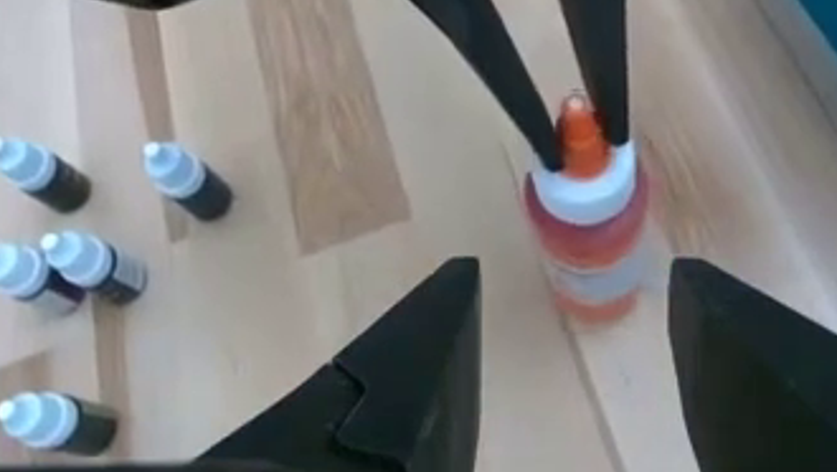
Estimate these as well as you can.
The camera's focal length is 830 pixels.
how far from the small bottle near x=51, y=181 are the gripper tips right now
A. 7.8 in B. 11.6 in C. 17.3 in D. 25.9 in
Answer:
B
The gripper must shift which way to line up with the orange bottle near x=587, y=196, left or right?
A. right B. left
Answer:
A
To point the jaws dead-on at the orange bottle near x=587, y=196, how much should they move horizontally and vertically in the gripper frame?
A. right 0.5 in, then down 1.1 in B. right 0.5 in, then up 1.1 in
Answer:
A
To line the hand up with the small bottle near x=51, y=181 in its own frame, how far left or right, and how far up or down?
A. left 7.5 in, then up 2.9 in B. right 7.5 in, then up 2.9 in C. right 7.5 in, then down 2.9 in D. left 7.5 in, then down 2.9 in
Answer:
D
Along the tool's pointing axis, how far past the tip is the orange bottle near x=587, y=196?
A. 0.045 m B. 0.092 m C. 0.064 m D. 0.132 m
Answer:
B
